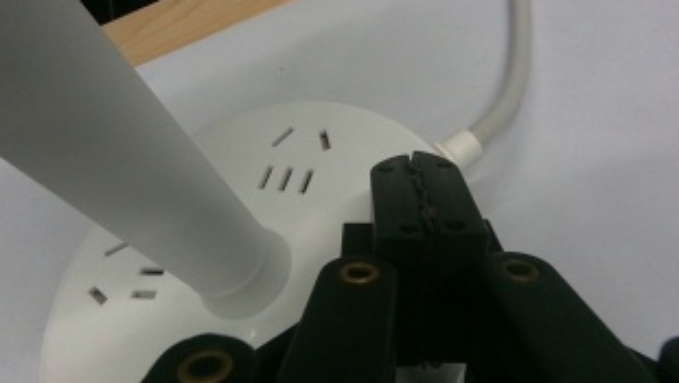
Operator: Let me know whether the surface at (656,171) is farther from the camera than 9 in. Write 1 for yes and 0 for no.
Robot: 0
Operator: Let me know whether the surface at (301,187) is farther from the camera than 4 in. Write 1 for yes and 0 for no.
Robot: 1
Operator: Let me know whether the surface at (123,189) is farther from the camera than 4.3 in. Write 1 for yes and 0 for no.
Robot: 0
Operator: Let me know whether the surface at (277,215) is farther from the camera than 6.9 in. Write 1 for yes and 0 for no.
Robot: 0
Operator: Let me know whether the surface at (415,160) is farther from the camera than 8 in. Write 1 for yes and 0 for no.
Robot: 0
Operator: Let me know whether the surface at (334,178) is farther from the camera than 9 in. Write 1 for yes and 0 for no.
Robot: 0
